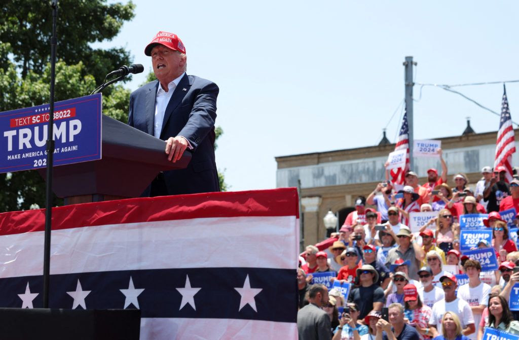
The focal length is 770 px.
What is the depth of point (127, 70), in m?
4.246
